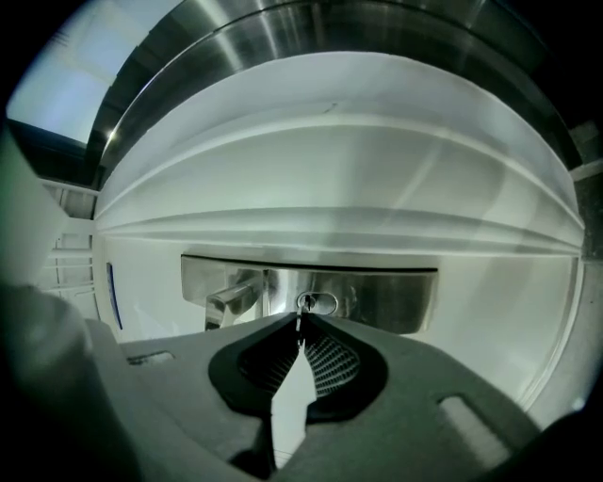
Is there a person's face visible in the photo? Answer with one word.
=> No
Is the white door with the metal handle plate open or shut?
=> It looks shut
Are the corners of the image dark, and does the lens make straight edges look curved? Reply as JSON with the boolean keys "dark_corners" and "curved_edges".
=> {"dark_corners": true, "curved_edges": true}
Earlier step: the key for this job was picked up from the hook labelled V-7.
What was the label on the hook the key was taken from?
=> V-7
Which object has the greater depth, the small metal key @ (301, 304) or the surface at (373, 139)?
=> small metal key @ (301, 304)
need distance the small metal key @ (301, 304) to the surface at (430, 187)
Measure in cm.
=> 14.6
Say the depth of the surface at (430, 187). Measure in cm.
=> 8.1
